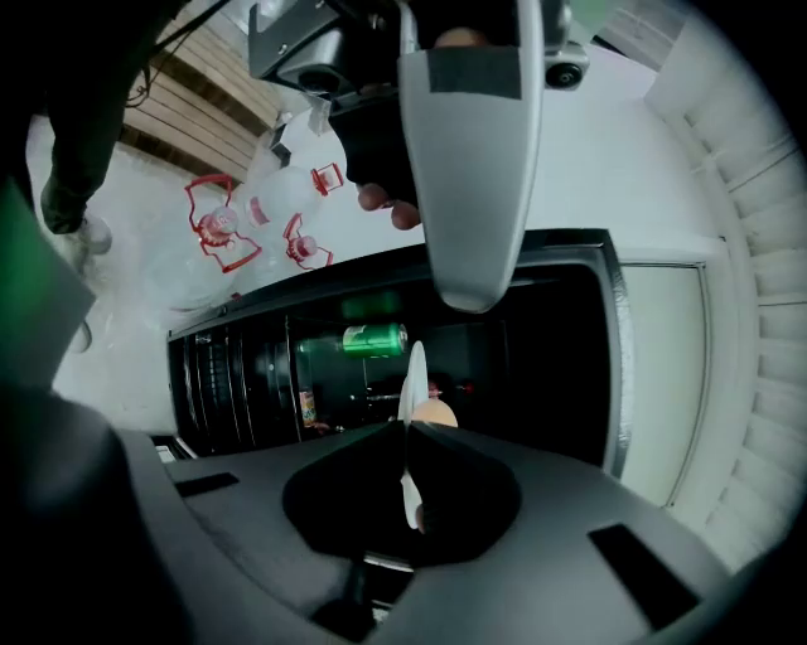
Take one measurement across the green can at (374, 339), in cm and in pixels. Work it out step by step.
True size ≈ 5.7 cm
Edge pixels: (373, 325), (376, 357)
Size in pixels = √((376 − 373)² + (357 − 325)²) = 32 px
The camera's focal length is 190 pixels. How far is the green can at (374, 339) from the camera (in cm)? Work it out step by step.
Distance = focal length × true size / size in pixels = 190 × 5.7 / 32 = 33.8 cm
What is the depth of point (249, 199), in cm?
69.6
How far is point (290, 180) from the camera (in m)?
0.696
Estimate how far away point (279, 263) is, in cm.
58.4
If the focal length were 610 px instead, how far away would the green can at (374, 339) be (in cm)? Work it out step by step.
Distance = focal length × true size / size in pixels = 610 × 5.7 / 32 = 108.7 cm
